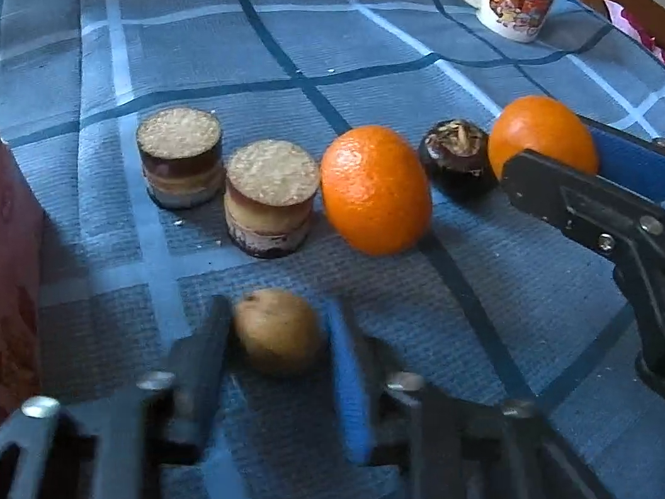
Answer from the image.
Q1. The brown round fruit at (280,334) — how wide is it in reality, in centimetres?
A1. Approximately 2.3 cm.

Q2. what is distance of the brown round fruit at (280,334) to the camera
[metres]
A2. Approximately 0.102 m.

